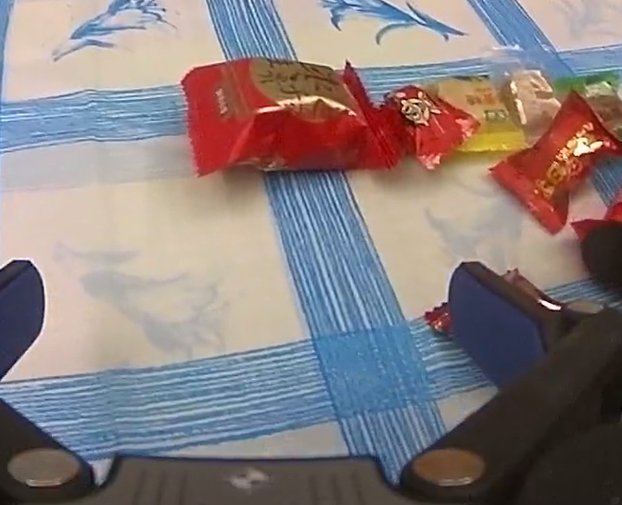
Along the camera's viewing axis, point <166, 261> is 8 inches out.
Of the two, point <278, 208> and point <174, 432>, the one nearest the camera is point <174, 432>.
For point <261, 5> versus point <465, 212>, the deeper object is point <261, 5>.
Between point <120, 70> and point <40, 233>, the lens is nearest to point <40, 233>.
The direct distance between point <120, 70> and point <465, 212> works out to 5 inches.
